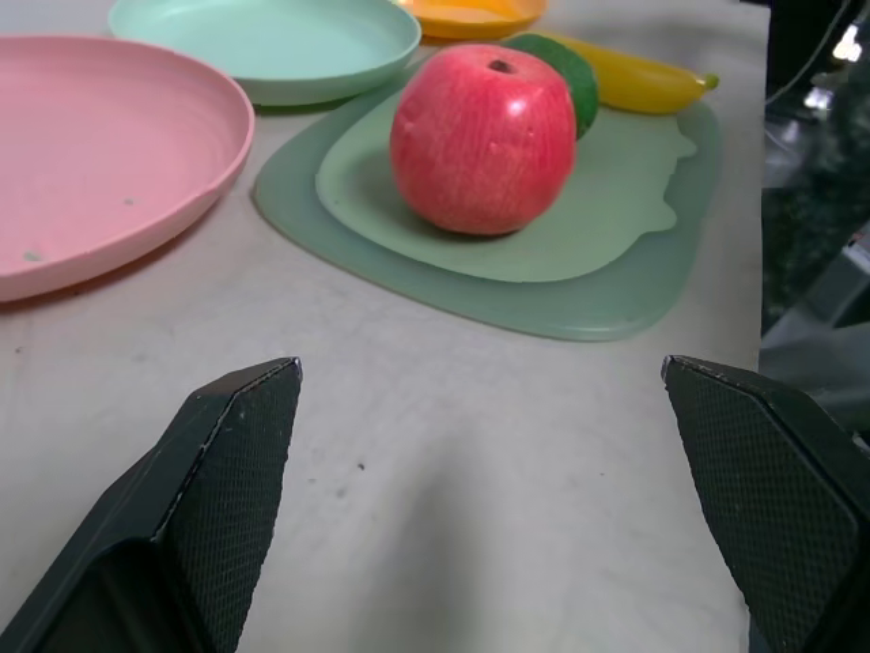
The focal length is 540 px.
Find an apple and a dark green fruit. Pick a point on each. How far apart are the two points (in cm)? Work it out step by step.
Apple: at (484, 125), depth ≈ 18.8 cm
Dark green fruit: at (568, 64), depth ≈ 27.0 cm
Offset across the image ≈ 8.1 cm
Depth offset = 27.0 − 18.8 = 8.2 cm
Straight-line distance = √(offset across the image² + depth offset²) = √(8.1² + 8.2²) = 11.5 cm
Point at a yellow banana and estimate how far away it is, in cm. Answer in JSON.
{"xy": [635, 85], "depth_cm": 33.9}
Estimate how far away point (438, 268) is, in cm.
21.6
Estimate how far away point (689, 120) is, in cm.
35.8
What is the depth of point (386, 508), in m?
0.146
